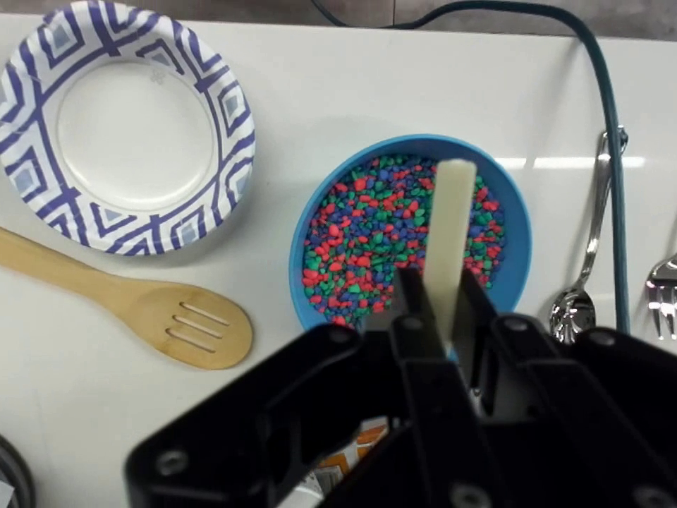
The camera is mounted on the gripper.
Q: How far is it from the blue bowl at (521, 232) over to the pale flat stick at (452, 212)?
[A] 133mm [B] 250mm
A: [B] 250mm
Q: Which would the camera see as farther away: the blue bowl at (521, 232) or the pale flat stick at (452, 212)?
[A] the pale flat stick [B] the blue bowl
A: [B] the blue bowl
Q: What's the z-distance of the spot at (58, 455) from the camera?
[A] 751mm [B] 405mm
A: [B] 405mm
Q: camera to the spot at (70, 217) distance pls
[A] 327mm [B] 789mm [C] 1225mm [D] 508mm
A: [A] 327mm
